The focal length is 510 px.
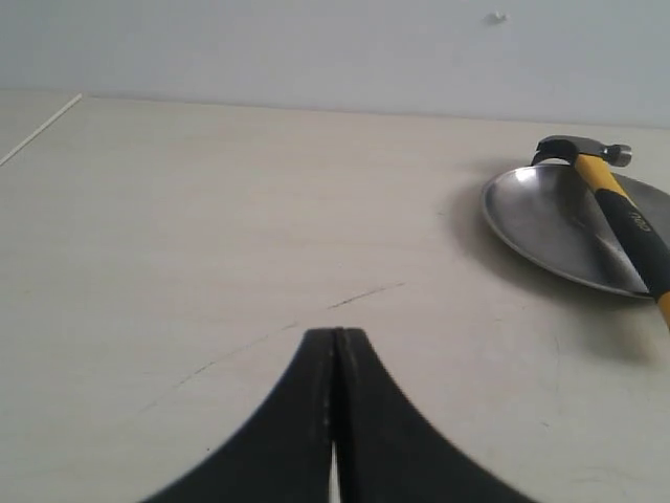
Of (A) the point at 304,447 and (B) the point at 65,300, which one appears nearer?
(A) the point at 304,447

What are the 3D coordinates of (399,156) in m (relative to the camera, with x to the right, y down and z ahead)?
(0.075, -0.081, 0.581)

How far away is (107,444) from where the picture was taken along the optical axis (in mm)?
283

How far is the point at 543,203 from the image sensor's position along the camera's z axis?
0.506 meters

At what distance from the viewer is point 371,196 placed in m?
0.506

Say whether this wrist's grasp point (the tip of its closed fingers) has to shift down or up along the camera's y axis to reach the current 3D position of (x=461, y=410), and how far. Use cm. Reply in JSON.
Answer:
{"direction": "down", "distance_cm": 7.6}

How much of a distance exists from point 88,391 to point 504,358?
0.856 feet

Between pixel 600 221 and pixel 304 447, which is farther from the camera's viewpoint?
pixel 600 221

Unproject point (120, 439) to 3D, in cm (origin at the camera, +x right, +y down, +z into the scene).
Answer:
(-11.7, 11.6, 28.6)

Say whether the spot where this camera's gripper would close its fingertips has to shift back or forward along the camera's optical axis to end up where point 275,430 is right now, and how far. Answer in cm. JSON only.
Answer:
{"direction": "back", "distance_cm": 4.5}

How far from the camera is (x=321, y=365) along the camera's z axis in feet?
0.315

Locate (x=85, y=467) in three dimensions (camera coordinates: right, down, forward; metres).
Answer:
(-0.130, 0.125, 0.272)

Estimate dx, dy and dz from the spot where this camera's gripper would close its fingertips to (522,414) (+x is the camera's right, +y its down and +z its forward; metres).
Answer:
(0.111, 0.078, 0.188)

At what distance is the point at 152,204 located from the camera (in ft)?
1.571

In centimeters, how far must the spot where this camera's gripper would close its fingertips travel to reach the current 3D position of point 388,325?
25.0

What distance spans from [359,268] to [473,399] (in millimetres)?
137

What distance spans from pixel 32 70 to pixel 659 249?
2.352 ft

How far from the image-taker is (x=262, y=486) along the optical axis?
60 mm

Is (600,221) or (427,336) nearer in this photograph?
(427,336)

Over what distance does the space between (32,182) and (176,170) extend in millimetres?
132

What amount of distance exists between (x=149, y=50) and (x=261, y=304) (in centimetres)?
42.3

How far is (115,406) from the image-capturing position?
30.3 centimetres

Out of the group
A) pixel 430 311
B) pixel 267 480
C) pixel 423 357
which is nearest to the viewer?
pixel 267 480

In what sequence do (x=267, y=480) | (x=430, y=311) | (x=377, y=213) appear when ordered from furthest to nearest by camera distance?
(x=377, y=213) → (x=430, y=311) → (x=267, y=480)

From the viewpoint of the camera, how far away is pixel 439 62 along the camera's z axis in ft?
2.118

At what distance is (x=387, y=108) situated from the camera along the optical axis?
68.4 cm

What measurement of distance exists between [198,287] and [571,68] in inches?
20.99
